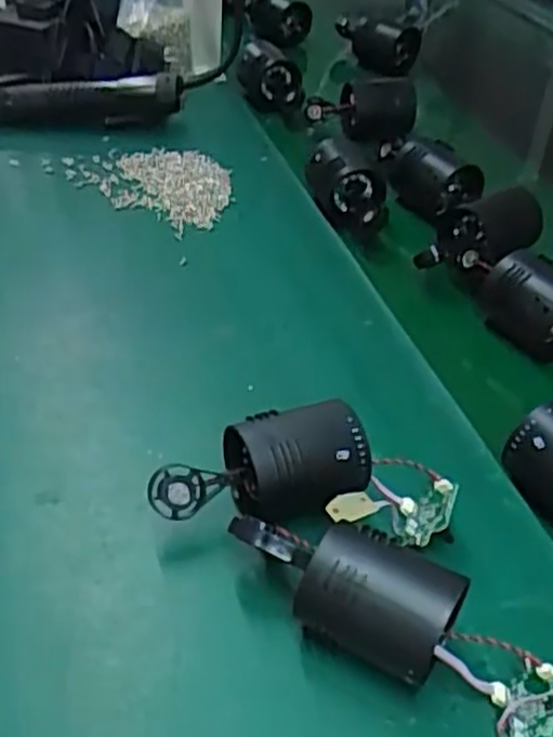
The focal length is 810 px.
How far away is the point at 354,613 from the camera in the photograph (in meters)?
0.357

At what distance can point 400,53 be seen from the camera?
1.092 metres

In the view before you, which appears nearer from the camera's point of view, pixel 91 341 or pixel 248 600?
pixel 248 600

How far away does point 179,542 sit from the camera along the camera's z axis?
1.413ft

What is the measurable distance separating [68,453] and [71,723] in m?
0.171

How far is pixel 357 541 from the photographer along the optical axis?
14.72 inches

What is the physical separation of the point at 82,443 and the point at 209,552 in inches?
4.37

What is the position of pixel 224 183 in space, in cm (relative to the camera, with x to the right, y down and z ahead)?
(-4.9, -17.1, 75.9)

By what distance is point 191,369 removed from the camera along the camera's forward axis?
21.46 inches

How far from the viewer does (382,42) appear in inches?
43.05

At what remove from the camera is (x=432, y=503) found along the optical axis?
0.448 metres

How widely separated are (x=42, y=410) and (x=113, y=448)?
0.191 feet

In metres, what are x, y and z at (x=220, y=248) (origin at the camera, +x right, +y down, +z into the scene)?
(-0.047, -0.099, 0.672)

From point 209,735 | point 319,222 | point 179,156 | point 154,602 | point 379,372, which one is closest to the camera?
point 209,735

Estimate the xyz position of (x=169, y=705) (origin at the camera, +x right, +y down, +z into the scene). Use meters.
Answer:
(-0.049, 0.153, 0.359)

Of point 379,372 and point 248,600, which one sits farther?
point 379,372

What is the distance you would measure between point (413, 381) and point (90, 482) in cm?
23.5

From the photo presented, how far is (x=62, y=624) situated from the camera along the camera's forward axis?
38.6cm

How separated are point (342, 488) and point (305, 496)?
0.020 metres

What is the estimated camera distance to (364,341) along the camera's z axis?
0.583 meters

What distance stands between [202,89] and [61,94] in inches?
5.91

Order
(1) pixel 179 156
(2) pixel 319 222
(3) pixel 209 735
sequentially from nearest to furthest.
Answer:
(3) pixel 209 735 < (2) pixel 319 222 < (1) pixel 179 156
